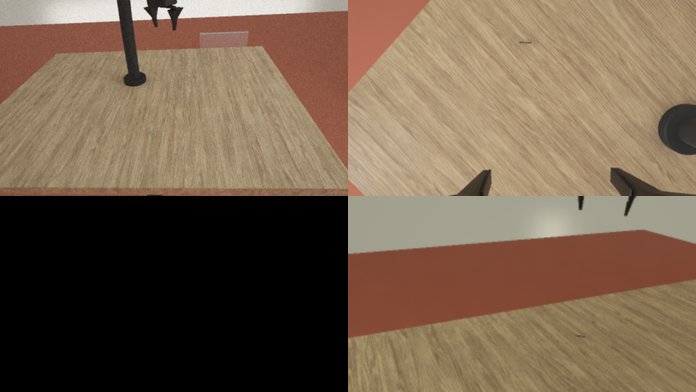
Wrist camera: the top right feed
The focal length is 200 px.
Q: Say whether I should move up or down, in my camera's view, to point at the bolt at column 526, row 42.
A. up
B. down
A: A
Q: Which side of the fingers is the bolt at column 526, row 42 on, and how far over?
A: Left 1.0 centimeters
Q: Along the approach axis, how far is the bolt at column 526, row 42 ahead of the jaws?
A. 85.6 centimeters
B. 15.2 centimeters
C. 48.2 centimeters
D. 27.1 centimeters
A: D
